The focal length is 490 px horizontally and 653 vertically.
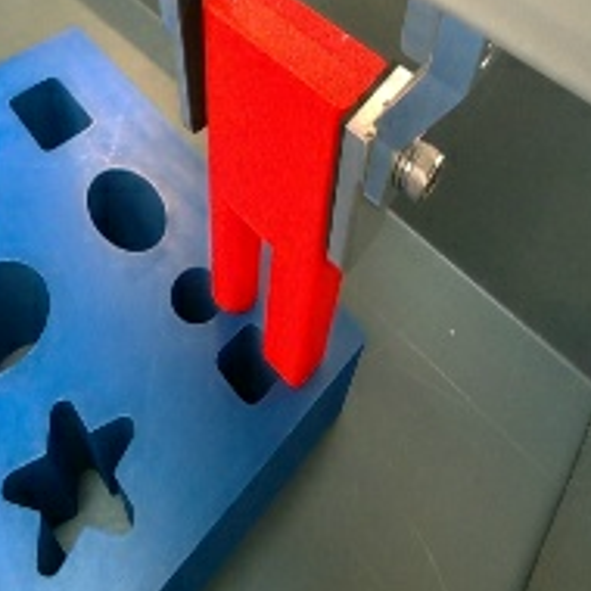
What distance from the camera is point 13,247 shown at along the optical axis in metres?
0.201

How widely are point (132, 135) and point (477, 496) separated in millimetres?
213

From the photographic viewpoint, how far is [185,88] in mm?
136

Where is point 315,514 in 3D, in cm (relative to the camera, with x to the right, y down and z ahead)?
(0.8, 7.2, 21.9)

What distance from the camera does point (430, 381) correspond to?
25.9cm

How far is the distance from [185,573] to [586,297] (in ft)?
0.725

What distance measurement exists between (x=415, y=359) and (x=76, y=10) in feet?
1.102

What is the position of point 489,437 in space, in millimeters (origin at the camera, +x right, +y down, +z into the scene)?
(95, 52, 250)

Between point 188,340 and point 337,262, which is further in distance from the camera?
point 188,340

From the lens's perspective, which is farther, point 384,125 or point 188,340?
point 188,340

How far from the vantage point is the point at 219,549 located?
0.610 ft

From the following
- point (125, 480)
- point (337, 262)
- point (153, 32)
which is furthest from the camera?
point (153, 32)

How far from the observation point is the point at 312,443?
0.744 feet

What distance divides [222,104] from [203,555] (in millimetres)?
116

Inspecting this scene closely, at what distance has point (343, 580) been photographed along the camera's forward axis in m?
0.209

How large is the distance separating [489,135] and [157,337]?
0.623ft

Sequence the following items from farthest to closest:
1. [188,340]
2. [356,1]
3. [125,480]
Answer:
[356,1] → [188,340] → [125,480]

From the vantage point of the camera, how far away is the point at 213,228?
172mm

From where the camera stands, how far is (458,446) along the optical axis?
0.245 m

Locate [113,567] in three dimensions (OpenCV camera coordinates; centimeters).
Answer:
(-5.8, 6.5, 15.2)

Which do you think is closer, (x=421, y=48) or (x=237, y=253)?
(x=421, y=48)

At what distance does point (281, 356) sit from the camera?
17.5cm

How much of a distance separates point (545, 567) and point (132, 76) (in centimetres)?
33.3
